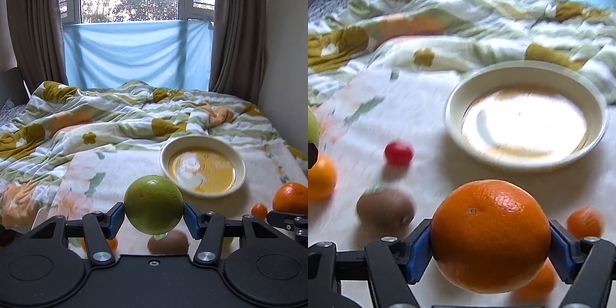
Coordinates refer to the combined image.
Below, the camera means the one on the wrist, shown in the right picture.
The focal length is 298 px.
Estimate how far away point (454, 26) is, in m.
0.929
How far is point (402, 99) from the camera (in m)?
0.424
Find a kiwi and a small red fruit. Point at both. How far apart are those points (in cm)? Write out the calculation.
Kiwi: at (385, 209), depth: about 25.6 cm
Small red fruit: at (398, 152), depth: about 32.6 cm
Gap across the image: about 5.3 cm
Depth gap = 32.6 - 25.6 = 7.0 cm
Straight-line distance = sqrt(gap across the image^2 + depth gap^2) = sqrt(5.3^2 + 7.0^2) = 8.8 cm
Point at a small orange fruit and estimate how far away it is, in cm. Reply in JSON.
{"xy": [584, 222], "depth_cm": 24.5}
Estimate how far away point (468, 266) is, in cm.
10.7
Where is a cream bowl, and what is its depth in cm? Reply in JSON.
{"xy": [454, 116], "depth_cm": 35.3}
